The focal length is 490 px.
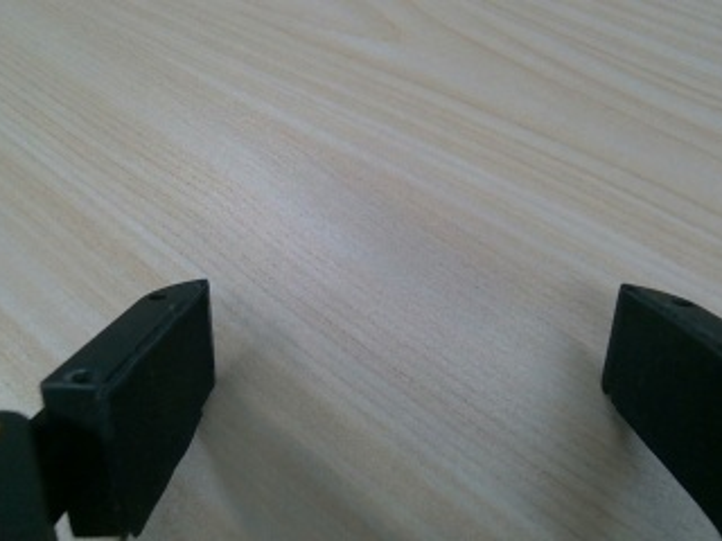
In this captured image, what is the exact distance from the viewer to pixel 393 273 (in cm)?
11.8

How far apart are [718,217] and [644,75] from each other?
0.174ft

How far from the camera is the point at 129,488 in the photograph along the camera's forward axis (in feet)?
0.201

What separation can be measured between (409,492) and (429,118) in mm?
100

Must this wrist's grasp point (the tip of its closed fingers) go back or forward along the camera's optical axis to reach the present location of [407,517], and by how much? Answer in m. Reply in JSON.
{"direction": "back", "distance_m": 0.019}

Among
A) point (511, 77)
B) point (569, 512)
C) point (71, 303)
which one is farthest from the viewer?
point (511, 77)

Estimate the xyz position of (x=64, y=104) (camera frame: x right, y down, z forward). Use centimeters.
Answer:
(-8.9, -5.0, 14.6)

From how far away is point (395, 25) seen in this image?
16.1cm

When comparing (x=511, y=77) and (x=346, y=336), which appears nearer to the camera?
(x=346, y=336)

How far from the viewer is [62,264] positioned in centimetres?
12.0

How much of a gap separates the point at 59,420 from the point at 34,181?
0.335 ft

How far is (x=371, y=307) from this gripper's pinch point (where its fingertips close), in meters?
0.007

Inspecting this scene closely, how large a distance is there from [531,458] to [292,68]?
0.416ft

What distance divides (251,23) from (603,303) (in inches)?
5.44

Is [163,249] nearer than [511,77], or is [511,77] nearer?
[163,249]

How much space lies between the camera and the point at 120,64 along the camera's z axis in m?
0.154

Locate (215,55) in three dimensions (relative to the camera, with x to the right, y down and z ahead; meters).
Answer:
(-0.046, -0.069, 0.155)

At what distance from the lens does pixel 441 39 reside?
0.518ft

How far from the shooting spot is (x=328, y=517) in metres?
0.094

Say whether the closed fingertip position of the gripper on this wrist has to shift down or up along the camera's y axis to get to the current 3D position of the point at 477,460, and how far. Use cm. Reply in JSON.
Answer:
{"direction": "down", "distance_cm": 3.2}

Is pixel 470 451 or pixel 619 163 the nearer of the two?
pixel 470 451

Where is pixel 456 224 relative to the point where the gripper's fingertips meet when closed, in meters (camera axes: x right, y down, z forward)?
(0.016, -0.018, 0.012)

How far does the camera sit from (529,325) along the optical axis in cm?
11.2

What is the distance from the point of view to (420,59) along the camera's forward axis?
15.4 cm

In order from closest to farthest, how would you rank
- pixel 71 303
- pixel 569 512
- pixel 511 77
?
pixel 569 512 → pixel 71 303 → pixel 511 77

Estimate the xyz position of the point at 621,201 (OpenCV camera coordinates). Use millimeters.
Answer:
(68, -18, 128)
